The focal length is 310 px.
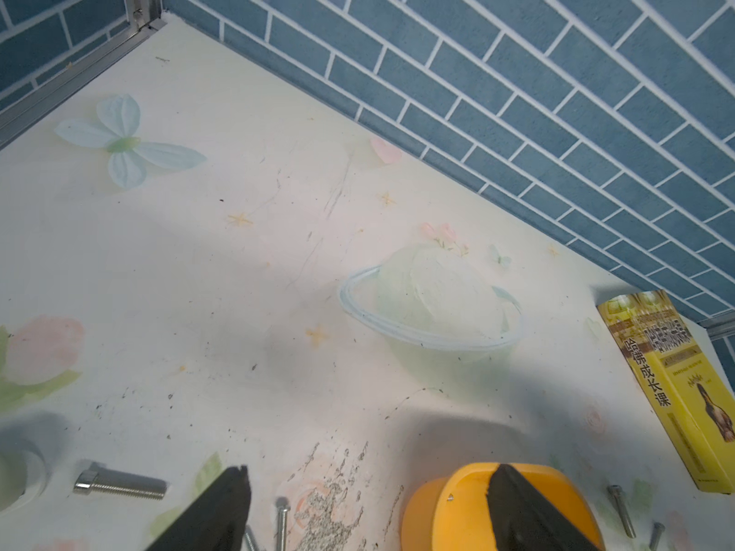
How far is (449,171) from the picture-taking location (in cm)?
54.3

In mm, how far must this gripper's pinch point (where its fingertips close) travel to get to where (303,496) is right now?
175

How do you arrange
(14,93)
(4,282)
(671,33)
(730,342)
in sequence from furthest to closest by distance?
(730,342)
(671,33)
(14,93)
(4,282)

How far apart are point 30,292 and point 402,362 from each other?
11.88 inches

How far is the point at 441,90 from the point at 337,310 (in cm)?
33.9

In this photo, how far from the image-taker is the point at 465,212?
1.616 ft

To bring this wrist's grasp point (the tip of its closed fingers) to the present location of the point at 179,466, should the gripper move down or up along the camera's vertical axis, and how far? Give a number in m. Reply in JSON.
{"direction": "down", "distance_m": 0.067}

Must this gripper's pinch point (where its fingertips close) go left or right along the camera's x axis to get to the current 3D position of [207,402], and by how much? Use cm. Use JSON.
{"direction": "left", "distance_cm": 12.1}

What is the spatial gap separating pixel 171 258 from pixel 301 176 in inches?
6.82

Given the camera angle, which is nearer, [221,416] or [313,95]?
[221,416]

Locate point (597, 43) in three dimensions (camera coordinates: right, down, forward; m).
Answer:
(0.277, -0.259, 0.389)

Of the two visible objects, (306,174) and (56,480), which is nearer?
(56,480)

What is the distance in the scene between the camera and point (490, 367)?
0.362 metres

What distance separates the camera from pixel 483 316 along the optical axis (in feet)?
1.307

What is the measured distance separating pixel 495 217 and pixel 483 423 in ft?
1.062

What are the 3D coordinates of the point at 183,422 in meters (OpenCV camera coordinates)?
(-0.133, 0.100, 0.218)

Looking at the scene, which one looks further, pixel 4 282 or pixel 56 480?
pixel 4 282

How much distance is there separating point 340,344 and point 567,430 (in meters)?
0.304

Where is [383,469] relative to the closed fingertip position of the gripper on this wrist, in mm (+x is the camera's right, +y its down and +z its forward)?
(14, 101, 166)

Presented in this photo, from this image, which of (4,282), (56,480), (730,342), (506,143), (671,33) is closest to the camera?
(56,480)

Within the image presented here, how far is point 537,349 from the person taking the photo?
16.26 inches

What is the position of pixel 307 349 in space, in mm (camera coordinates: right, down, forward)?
(-55, 65, 281)

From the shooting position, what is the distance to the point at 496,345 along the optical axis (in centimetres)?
38.3

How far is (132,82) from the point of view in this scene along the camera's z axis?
0.345m

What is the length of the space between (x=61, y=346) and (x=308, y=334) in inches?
6.88

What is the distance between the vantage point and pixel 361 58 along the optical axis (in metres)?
0.442

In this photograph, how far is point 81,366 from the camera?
0.210 m
